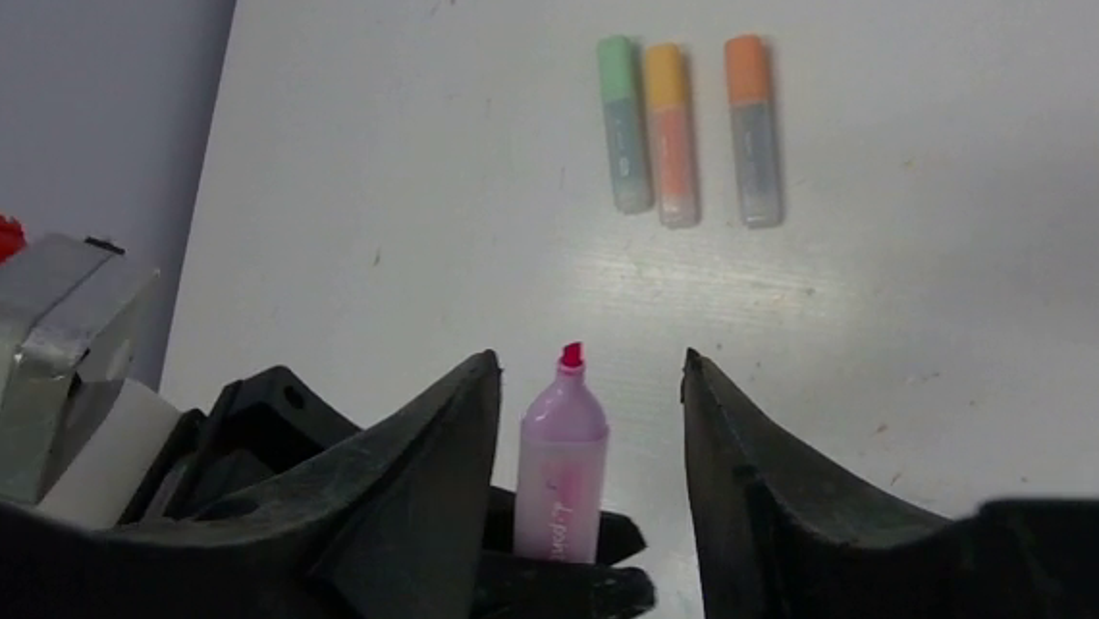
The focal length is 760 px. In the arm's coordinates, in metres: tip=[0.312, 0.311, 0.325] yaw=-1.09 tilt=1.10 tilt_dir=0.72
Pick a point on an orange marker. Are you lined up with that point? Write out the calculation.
Orange marker: pixel (666, 64)
Spot straight below the gripper: (844, 399)
Offset right in the picture ≈ -0.096 m
Offset up in the picture ≈ 0.211 m
Picture right, in the arm's axes = (cos(yaw), sin(yaw)) = (cos(-1.09), sin(-1.09)) = (0.462, -0.887)
Picture up, in the arm's axes = (-sin(yaw), cos(yaw)) = (0.887, 0.462)
Move = offset right · picture right + offset up · picture up = -0.096 · (0.462, -0.887) + 0.211 · (0.887, 0.462) = (0.143, 0.183) m
New position = tip + move = (0.312, 0.311) + (0.143, 0.183) = (0.455, 0.494) m
Length of the move = √(0.143² + 0.183²) = 0.232 m
Lined up (within 0.02 m)? 0.232 ≥ 0.02, so no
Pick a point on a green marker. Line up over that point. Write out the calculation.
Green marker: pixel (619, 64)
Spot straight below the gripper: (844, 399)
Offset right in the picture ≈ -0.128 m
Offset up in the picture ≈ 0.218 m
Picture right, in the arm's axes = (cos(yaw), sin(yaw)) = (cos(-1.09), sin(-1.09)) = (0.462, -0.887)
Picture up, in the arm's axes = (-sin(yaw), cos(yaw)) = (0.887, 0.462)
Move = offset right · picture right + offset up · picture up = -0.128 · (0.462, -0.887) + 0.218 · (0.887, 0.462) = (0.134, 0.214) m
New position = tip + move = (0.312, 0.311) + (0.134, 0.214) = (0.446, 0.525) m
Length of the move = √(0.134² + 0.214²) = 0.252 m
Lined up before moving (within 0.02 m)? 0.252 ≥ 0.02, so no
